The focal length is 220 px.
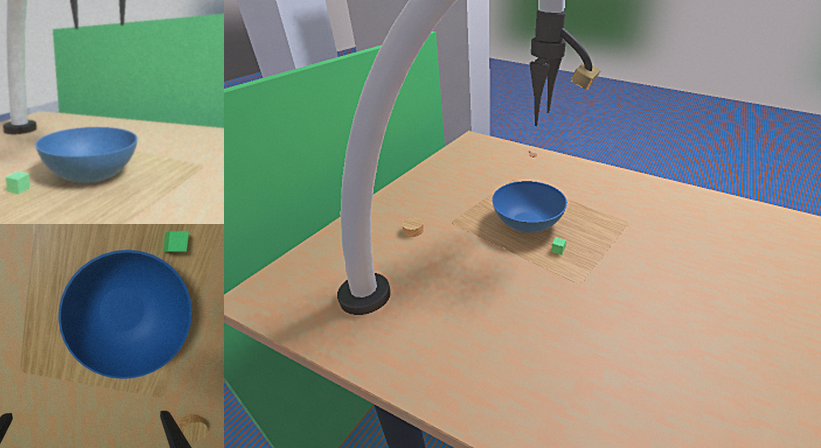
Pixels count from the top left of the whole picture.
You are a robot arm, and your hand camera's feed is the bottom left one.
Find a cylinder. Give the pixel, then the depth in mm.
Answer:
(193, 427), 402 mm

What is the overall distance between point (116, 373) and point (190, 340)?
5.55 inches

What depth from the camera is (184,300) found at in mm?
285

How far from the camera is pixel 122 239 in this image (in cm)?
30.7

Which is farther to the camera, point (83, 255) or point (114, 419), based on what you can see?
point (114, 419)

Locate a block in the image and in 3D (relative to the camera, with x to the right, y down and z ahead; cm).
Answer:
[176, 241], at (8.4, -12.3, 28.7)

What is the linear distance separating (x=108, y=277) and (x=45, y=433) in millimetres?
322

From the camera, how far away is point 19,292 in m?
0.328

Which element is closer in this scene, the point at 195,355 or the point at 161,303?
the point at 161,303

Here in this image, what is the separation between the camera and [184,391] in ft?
1.308

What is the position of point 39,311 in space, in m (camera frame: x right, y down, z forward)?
(-0.113, -0.038, 0.339)

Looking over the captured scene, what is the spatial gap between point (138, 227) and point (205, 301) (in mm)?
150

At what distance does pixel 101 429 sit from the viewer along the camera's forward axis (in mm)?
424

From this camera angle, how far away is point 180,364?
379 millimetres

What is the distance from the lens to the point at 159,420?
421 millimetres

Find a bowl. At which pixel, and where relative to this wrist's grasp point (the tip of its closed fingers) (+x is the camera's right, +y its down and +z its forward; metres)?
(125, 314), offset (0.034, -0.074, 0.230)

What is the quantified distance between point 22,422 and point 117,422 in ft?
0.599

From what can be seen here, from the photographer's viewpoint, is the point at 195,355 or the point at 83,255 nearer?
the point at 83,255

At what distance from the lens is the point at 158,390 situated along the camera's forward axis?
396 mm

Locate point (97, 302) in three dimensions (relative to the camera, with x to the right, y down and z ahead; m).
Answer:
(-0.022, -0.051, 0.331)
